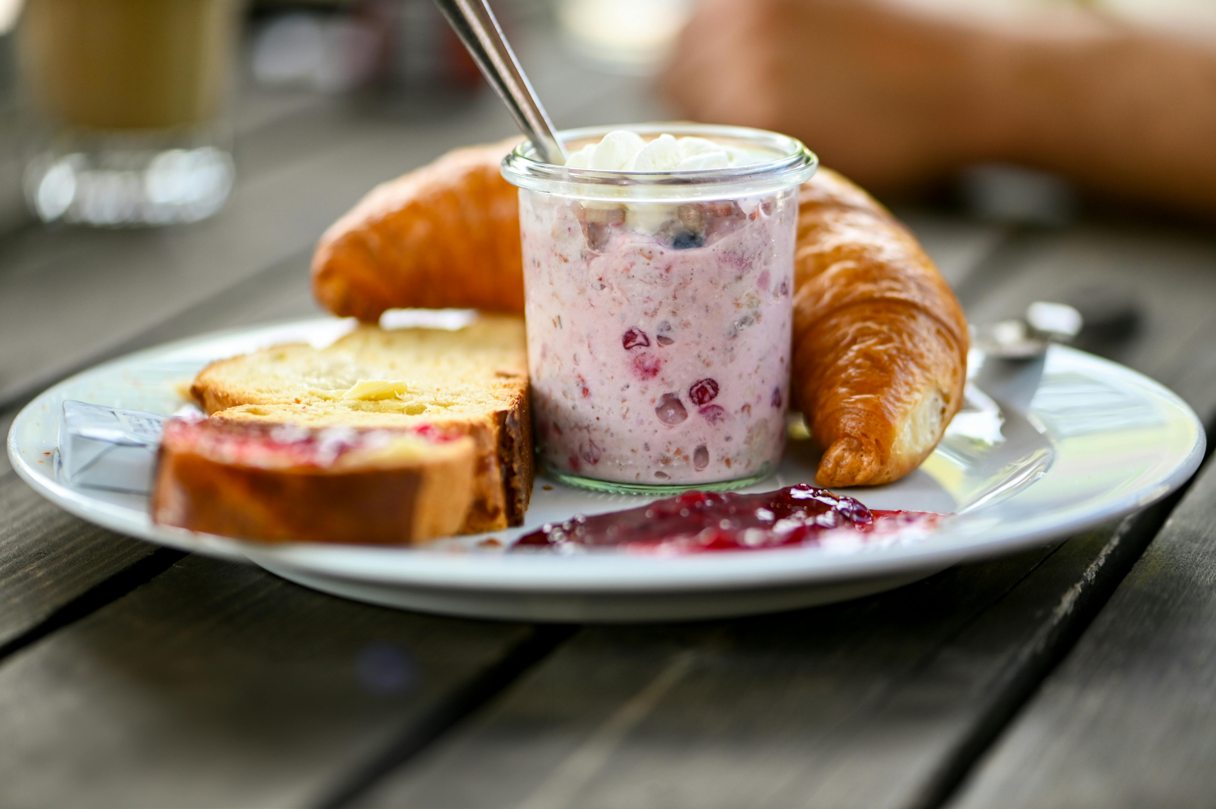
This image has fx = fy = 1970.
**Question:** I'm curious how wide the glass jar at (659, 313) is. [cm] Reply in plain English.
**Answer:** Somewhere near 5.8 centimeters.

**Question:** How much distance separates the camera from the croissant at (838, 301)? [cm] Reply in plain English.
**Answer:** Roughly 47.7 centimeters.

**Question:** How long is the croissant at (838, 301), measured along its longest visible side? [cm] Reply in plain English.
**Answer:** Around 15.9 centimeters long.

**Question:** What's the overall length of the glass jar at (659, 313)? [cm] Reply in plain English.
**Answer:** 8.2 centimeters end to end.

**Question:** How much is the distance from the toasted bread slice at (400, 395) to the glass jar at (659, 313)? [cm] Reply in plain English.
**Answer:** roughly 6.3 centimeters

**Question:** How far away from the viewer does the glass jar at (659, 313) sit? [cm] Reply in plain English.
**Answer:** I'd say 43.1 centimeters.

